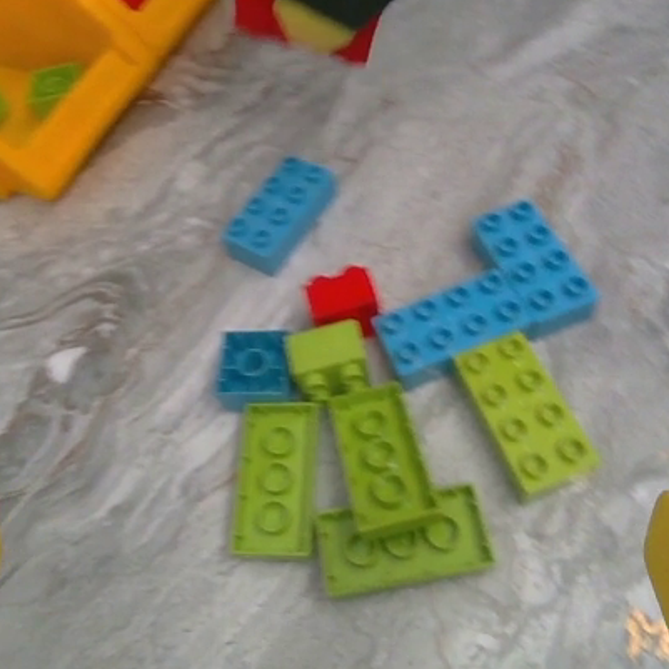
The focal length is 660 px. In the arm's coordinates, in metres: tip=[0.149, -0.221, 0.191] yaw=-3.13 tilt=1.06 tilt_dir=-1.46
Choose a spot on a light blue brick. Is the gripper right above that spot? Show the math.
Light blue brick: pixel (256, 374)
Going straight down, the gripper lands at: (408, 653)
Gap right in the picture ≈ -0.056 m
Gap up in the picture ≈ 0.107 m
Picture right, in the arm's axes = (cos(yaw), sin(yaw)) = (cos(-3.13), sin(-3.13)) = (-1.000, -0.012)
Picture up, in the arm's axes = (-sin(yaw), cos(yaw)) = (0.012, -1.000)
Move = gap right × picture right + gap up × picture up = -0.056 × (-1.000, -0.012) + 0.107 × (0.012, -1.000) = (0.057, -0.106) m
Target = tip + move = (0.149, -0.221) + (0.057, -0.106) = (0.206, -0.327) m
Distance to move = √(0.057² + (-0.106)²) = 0.120 m
Lined up (within 0.02 m)? 0.120 ≥ 0.02, so no
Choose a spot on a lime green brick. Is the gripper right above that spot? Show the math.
Lime green brick: pixel (544, 447)
Going straight down, the gripper lands at: (408, 653)
Gap right in the picture ≈ 0.060 m
Gap up in the picture ≈ 0.068 m
Picture right, in the arm's axes = (cos(yaw), sin(yaw)) = (cos(-3.13), sin(-3.13)) = (-1.000, -0.012)
Picture up, in the arm's axes = (-sin(yaw), cos(yaw)) = (0.012, -1.000)
Move = gap right × picture right + gap up × picture up = 0.060 × (-1.000, -0.012) + 0.068 × (0.012, -1.000) = (-0.059, -0.069) m
Target = tip + move = (0.149, -0.221) + (-0.059, -0.069) = (0.090, -0.290) m
Distance to move = √((-0.059)² + (-0.069)²) = 0.091 m
Lined up (within 0.02 m)? 0.091 ≥ 0.02, so no
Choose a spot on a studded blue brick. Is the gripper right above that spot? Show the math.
Studded blue brick: pixel (281, 214)
Going straight down, the gripper lands at: (408, 653)
Gap right in the picture ≈ -0.048 m
Gap up in the picture ≈ 0.199 m
Picture right, in the arm's axes = (cos(yaw), sin(yaw)) = (cos(-3.13), sin(-3.13)) = (-1.000, -0.012)
Picture up, in the arm's axes = (-sin(yaw), cos(yaw)) = (0.012, -1.000)
Move = gap right × picture right + gap up × picture up = -0.048 × (-1.000, -0.012) + 0.199 × (0.012, -1.000) = (0.050, -0.198) m
Target = tip + move = (0.149, -0.221) + (0.050, -0.198) = (0.199, -0.419) m
Distance to move = √(0.050² + (-0.198)²) = 0.204 m
Lined up (within 0.02 m)? 0.204 ≥ 0.02, so no
